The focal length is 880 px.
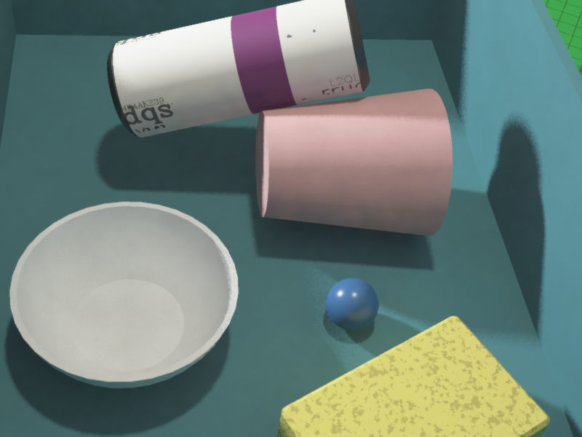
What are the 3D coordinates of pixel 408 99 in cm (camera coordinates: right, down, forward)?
(6.2, -6.3, 46.4)

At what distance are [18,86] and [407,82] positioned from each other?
253 millimetres

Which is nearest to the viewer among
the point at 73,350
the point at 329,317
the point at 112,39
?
the point at 73,350

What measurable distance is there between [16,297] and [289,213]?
14.3 centimetres

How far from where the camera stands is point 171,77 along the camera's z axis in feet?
1.492

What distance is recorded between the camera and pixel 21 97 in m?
0.547

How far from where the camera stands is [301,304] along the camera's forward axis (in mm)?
464

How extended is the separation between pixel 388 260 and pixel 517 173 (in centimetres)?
8.6

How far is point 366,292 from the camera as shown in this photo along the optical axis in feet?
1.447

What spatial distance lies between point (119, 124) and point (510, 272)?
0.248 metres

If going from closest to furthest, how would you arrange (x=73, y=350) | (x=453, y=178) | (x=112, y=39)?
(x=73, y=350)
(x=453, y=178)
(x=112, y=39)

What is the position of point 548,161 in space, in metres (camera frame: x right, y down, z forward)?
(0.131, -0.029, 0.450)

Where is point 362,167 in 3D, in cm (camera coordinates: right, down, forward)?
(3.6, -2.6, 44.6)

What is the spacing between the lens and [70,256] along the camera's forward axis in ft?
1.459

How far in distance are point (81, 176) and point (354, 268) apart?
0.165 metres

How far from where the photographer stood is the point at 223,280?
43.4 cm

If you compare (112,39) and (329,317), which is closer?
(329,317)

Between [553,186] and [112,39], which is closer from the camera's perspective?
[553,186]

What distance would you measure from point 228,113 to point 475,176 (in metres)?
0.166

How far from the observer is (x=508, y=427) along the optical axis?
0.389m

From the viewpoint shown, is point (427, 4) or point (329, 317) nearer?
point (329, 317)

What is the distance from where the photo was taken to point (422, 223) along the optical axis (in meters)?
0.465

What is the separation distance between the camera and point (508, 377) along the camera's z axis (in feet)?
1.334
